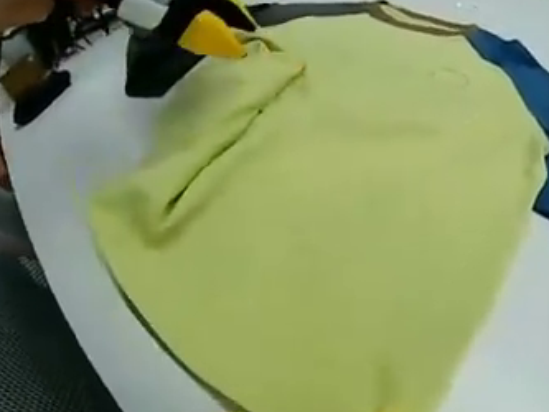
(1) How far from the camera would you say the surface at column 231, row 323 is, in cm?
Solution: approximately 15.5cm
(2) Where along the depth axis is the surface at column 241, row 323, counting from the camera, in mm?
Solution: approximately 154mm
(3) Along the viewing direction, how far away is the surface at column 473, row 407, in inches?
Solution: approximately 4.3in
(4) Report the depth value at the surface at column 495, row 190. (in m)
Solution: approximately 0.177m
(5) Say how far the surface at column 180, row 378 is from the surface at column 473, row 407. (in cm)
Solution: approximately 13.4cm
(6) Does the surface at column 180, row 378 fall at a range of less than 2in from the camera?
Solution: no
